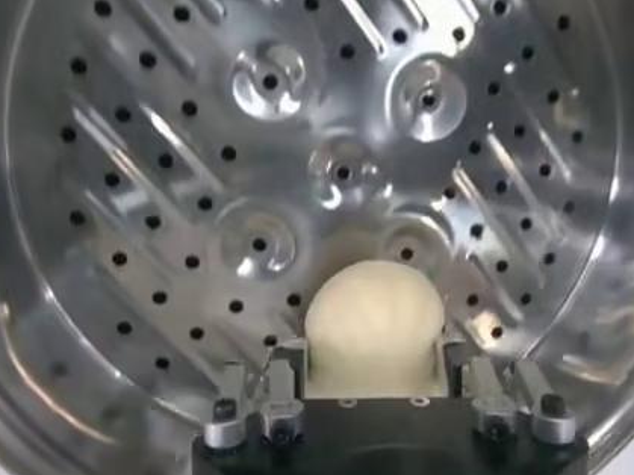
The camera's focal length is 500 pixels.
Depth order question: does pixel (504, 425) come after pixel (379, 70) going away from the camera?
(A) Yes (B) No
Answer:
B
I'm wondering how far the perforated tray at pixel (165, 177) is from pixel (504, 425).
(A) 10.2 centimetres (B) 16.5 centimetres
Answer:
B
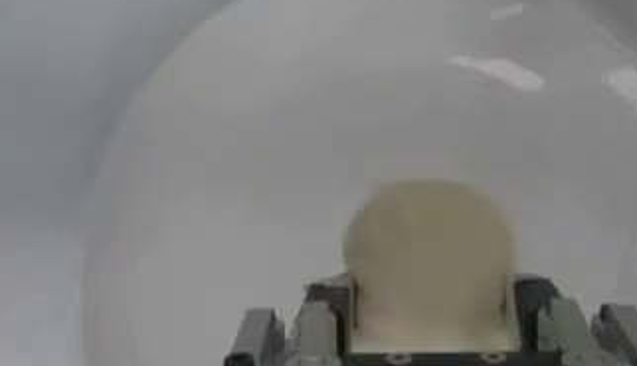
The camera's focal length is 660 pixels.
I'm wondering how far the plate at pixel (218, 165) is from pixel (256, 301).
(A) 15.3 centimetres (B) 10.2 centimetres (C) 6.8 centimetres (D) 4.5 centimetres
Answer:
C
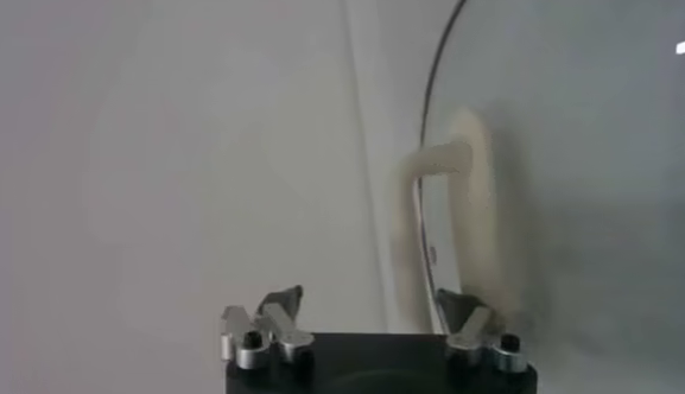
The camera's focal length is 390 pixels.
I'm wondering how far pixel (302, 161) is from pixel (118, 55).
(A) 26.9 centimetres (B) 6.4 centimetres (C) 3.1 centimetres (D) 13.1 centimetres
Answer:
A
